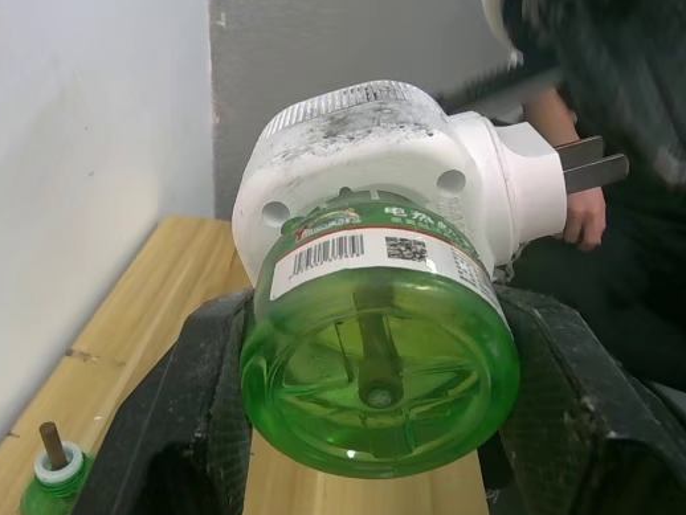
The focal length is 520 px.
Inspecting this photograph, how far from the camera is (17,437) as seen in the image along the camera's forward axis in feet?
0.991

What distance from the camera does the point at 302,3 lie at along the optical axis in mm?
608

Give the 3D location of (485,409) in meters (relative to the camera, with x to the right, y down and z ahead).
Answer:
(0.022, 0.023, 0.080)

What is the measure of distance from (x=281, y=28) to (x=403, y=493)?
53.0 centimetres

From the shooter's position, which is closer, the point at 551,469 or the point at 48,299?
the point at 551,469

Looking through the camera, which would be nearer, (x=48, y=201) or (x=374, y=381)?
(x=374, y=381)

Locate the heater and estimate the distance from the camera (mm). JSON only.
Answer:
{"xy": [360, 167], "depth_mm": 98}

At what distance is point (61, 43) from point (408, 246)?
0.342 meters

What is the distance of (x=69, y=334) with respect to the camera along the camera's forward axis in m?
0.378

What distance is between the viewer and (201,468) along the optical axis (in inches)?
2.36

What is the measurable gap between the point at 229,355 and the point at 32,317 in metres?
0.314

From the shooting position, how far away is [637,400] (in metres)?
0.063

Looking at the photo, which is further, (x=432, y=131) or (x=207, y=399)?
(x=432, y=131)

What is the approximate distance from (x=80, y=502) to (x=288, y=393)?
0.033 m

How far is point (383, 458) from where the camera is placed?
8.7 centimetres

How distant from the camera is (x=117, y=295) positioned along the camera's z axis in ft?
1.380

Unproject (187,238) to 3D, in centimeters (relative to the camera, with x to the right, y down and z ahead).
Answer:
(-15.0, -1.8, 50.0)

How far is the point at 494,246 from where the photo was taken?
0.115 m
